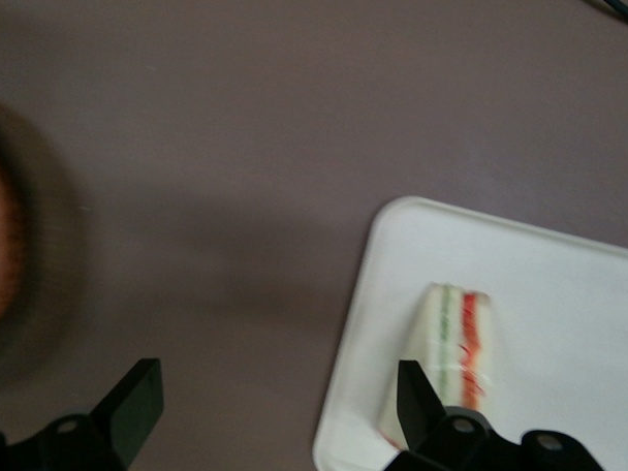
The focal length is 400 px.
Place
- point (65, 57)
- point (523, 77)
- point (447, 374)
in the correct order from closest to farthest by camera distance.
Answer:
point (447, 374) → point (523, 77) → point (65, 57)

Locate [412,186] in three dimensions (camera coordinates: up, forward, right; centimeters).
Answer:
(4.2, 34.1, 8.4)

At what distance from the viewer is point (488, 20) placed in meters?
0.327

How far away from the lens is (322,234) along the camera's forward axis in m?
0.351

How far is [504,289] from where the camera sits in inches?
13.35

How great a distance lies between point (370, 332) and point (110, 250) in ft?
0.818

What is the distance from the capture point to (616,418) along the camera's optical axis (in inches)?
13.32

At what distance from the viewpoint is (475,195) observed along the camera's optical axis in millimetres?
337

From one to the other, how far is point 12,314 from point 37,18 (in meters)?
0.276

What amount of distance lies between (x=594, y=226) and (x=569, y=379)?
0.131 m

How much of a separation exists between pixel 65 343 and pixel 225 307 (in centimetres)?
16.2

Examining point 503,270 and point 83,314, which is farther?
point 83,314

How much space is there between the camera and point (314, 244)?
0.353m

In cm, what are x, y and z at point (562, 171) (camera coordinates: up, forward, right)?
(5.2, 33.0, 20.5)

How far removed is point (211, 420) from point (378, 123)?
0.311 metres

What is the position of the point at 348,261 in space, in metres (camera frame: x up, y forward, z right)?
(-0.023, 0.351, 0.030)

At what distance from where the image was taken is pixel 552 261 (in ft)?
1.095

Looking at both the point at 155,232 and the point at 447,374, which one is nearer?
the point at 447,374

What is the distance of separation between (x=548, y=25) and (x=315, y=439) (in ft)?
1.329

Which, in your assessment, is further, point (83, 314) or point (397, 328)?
point (83, 314)

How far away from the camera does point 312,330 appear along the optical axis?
1.176ft

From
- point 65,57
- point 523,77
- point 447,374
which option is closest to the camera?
point 447,374

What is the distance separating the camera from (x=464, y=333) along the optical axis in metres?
0.316
